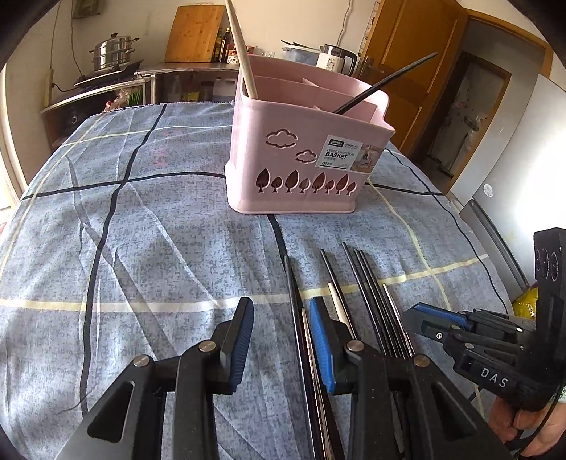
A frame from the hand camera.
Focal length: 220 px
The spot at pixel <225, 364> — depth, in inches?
Roughly 2.6 inches
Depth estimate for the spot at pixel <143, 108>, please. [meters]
Roughly 0.362 meters
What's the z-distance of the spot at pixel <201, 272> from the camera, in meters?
Roughly 0.159 meters
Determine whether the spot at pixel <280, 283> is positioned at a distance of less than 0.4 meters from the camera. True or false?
True
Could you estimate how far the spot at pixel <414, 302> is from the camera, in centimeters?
Roughly 18.3 centimeters
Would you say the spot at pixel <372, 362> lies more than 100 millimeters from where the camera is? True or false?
False
